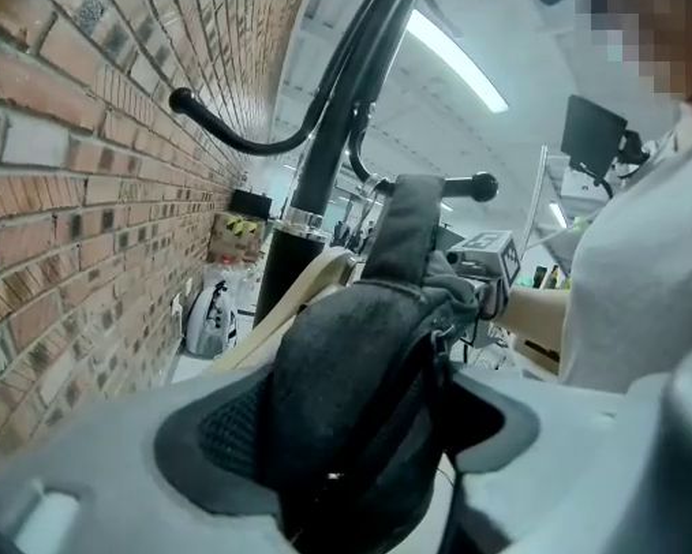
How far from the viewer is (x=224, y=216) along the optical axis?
4.516ft

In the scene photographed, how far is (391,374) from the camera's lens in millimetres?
88

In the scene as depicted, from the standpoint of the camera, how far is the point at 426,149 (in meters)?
3.239

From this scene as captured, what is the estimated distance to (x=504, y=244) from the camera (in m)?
0.226

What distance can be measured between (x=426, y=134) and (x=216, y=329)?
12.238 feet

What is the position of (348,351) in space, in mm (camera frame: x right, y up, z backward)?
(1, -34, -92)

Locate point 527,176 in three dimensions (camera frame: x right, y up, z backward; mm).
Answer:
(3004, 1655, -2499)

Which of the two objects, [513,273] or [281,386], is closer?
[281,386]

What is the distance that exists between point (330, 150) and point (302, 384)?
17.6 cm

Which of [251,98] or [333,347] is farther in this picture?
[251,98]

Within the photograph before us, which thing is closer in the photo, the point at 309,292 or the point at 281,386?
the point at 281,386

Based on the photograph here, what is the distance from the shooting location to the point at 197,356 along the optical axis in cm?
105.9

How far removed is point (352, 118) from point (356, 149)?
31 millimetres

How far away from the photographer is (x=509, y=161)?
2407 millimetres

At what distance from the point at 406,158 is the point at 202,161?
3.958 metres

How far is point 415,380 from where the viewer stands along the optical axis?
0.294ft

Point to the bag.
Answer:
(355,400)

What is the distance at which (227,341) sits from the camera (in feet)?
3.662
